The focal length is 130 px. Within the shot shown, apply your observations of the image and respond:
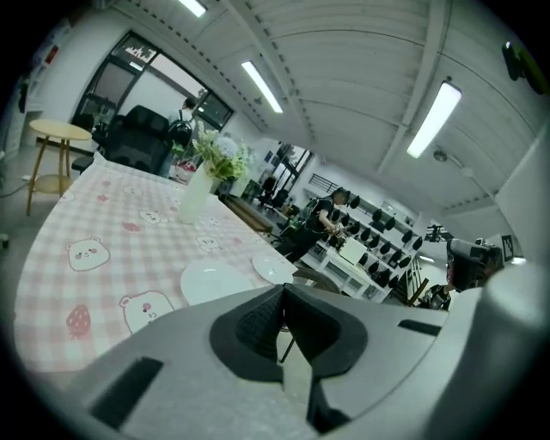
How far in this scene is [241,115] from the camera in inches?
125.47

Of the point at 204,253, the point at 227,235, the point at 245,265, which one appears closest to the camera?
the point at 204,253

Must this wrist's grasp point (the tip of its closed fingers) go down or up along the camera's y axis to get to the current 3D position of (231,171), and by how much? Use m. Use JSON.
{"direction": "up", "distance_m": 0.196}

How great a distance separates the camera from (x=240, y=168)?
358 millimetres

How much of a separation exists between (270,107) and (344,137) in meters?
2.021

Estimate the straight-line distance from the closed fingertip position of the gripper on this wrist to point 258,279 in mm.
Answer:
265

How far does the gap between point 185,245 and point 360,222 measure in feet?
8.618

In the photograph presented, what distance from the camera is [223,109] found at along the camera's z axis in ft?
9.421

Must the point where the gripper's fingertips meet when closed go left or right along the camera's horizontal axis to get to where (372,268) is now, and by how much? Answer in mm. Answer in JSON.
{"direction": "right", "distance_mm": 1706}

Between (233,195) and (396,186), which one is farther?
(233,195)

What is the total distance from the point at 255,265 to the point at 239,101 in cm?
441.5

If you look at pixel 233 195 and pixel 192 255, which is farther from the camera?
pixel 233 195

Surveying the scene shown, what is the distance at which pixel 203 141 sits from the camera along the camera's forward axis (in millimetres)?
280

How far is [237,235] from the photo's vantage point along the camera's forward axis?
1.752ft

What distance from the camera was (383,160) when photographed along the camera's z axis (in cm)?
203.0

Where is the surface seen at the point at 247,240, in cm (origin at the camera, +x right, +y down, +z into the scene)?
(-13.4, 8.3, 54.3)

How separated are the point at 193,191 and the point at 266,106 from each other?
3774 mm

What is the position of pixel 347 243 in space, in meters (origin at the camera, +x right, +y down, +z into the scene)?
(0.851, 0.286, 1.504)

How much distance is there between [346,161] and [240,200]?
331.0 cm

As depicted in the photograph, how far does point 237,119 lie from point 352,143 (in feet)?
10.652

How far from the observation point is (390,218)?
2016 millimetres

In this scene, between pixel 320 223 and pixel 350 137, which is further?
pixel 350 137

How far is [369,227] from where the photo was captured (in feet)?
7.006

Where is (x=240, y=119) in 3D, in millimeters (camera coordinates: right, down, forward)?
(-1176, -3044, 3264)

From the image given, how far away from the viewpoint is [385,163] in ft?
6.829

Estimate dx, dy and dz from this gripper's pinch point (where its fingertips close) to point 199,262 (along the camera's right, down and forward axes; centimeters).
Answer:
(-19.5, 4.5, 16.2)

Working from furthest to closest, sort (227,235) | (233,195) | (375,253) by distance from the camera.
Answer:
(233,195) → (375,253) → (227,235)
